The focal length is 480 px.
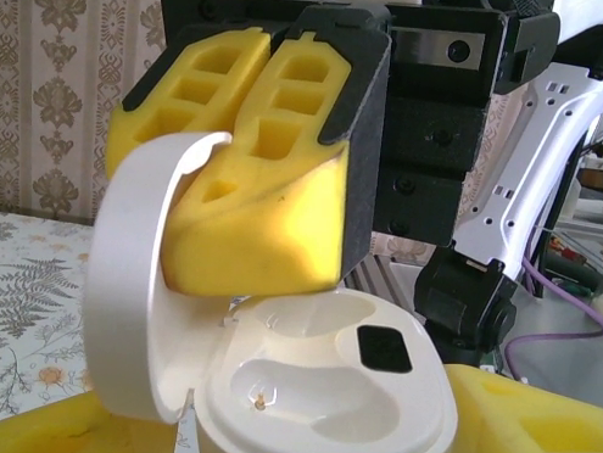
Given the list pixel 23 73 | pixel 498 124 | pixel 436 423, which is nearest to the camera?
pixel 436 423

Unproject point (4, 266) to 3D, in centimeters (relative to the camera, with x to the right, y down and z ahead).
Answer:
(-34.6, 4.6, 54.5)

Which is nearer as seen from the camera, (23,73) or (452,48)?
(452,48)

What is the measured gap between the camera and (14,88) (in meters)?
0.661

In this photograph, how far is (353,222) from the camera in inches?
4.18

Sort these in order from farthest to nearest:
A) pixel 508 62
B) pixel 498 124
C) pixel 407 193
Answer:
pixel 498 124 > pixel 508 62 > pixel 407 193

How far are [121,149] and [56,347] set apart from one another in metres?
0.413

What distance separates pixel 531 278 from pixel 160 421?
80.7 centimetres

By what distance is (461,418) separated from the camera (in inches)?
2.95

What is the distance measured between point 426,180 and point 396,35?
4.3cm

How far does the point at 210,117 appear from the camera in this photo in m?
0.097

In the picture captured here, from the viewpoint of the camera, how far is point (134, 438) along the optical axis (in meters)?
0.068

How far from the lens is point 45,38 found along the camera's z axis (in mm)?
638

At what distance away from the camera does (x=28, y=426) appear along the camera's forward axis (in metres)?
0.068

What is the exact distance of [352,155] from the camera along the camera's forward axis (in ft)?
0.307

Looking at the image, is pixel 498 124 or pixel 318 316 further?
pixel 498 124

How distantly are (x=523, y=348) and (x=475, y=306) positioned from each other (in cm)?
24.7

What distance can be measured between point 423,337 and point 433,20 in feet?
0.292

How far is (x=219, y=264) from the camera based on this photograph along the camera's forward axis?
0.081 metres

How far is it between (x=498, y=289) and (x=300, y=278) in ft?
1.196

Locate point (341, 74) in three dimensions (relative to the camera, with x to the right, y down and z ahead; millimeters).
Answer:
(9, -32, 101)

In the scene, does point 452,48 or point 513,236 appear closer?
point 452,48

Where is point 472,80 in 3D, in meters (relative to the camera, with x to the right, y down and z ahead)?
(0.047, -0.040, 0.131)
